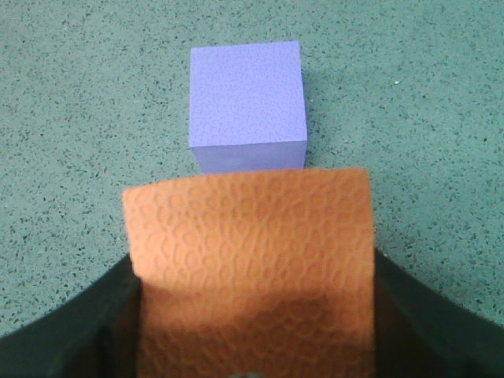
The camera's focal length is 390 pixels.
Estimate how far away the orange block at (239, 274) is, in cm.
9.0
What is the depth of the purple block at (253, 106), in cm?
20.2
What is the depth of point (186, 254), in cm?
8.9
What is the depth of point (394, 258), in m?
0.225
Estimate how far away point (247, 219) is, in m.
0.089
